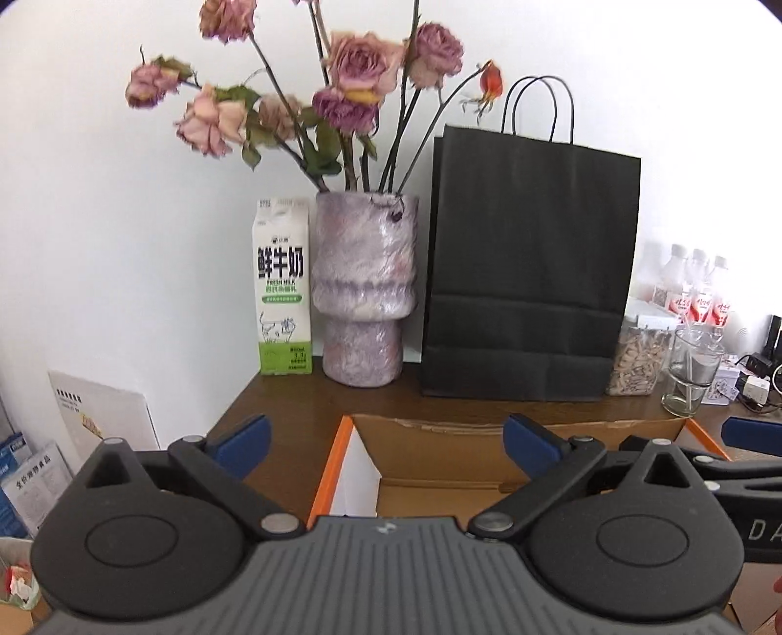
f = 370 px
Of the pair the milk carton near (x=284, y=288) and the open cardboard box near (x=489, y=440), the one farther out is the milk carton.
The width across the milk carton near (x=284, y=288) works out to 7 cm.
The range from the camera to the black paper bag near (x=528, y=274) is 40 cm.
